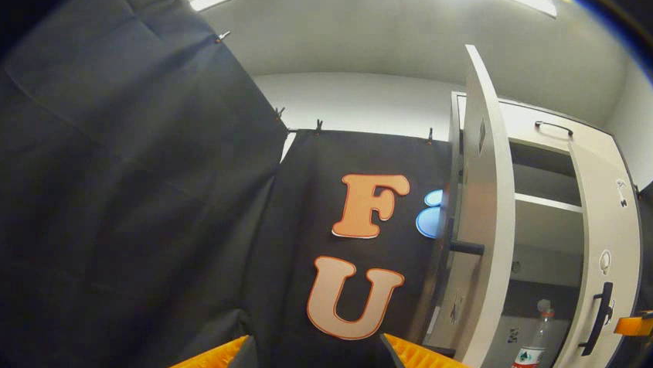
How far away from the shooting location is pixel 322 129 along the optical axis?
1252 millimetres

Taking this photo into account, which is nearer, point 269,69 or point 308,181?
point 308,181

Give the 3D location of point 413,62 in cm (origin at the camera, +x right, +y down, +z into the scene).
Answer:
(69.8, -114.9, 170.5)

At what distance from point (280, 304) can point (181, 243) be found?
17.94 inches

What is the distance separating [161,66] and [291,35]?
5.742 feet

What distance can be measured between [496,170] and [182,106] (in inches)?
26.26

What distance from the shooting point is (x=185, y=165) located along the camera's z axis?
0.567 meters

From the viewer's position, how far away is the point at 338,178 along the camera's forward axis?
102.1 centimetres

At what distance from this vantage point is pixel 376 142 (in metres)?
1.084

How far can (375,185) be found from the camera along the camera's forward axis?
3.160 ft

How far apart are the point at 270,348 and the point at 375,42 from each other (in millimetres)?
2272

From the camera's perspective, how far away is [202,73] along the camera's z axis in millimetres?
596

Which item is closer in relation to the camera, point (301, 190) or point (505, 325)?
point (505, 325)

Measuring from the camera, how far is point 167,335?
42.8cm

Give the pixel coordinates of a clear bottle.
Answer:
(532,345)

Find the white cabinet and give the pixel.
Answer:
[544,202]

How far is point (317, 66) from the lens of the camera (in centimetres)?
206.9

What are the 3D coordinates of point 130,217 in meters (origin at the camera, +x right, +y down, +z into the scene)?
(-0.413, 0.063, 0.399)

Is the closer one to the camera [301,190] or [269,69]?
[301,190]
